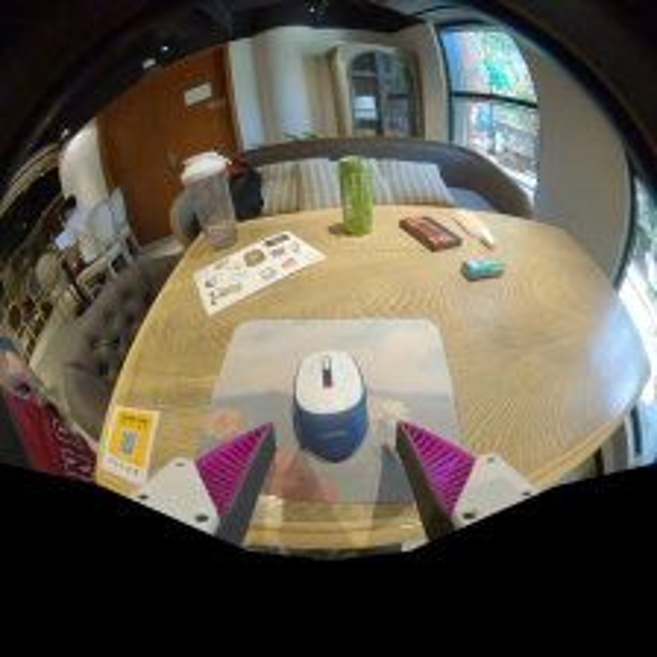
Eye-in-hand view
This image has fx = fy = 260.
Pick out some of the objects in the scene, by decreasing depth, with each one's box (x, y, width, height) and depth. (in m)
striped cushion: [255, 161, 44, 56], 1.211 m
striped cushion: [296, 158, 44, 53], 1.087 m
striped cushion: [378, 161, 80, 47], 1.085 m
striped cushion: [372, 161, 24, 44], 1.076 m
black and red box: [399, 217, 61, 35], 0.440 m
white sticker sheet: [194, 232, 132, 85], 0.414 m
green drink can: [340, 155, 32, 80], 0.385 m
clear plastic tumbler: [182, 153, 56, 96], 0.367 m
mouse pad: [197, 320, 263, 184], 0.270 m
blue and white computer mouse: [293, 352, 74, 108], 0.201 m

